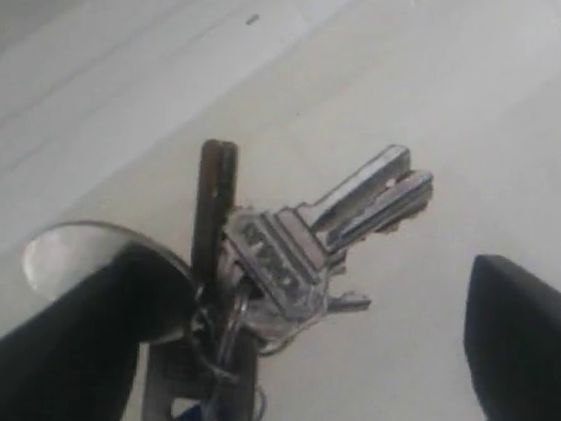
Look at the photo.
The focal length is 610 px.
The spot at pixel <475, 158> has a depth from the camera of 0.227 m.
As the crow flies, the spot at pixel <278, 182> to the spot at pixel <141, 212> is 0.050 m.
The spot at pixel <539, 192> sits 0.227 m from the camera.
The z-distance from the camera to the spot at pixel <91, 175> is 0.223 m.
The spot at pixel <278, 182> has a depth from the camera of 0.225 m.
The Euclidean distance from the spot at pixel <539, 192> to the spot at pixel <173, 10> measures 0.153 m.
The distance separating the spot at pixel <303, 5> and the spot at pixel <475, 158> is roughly 0.087 m.
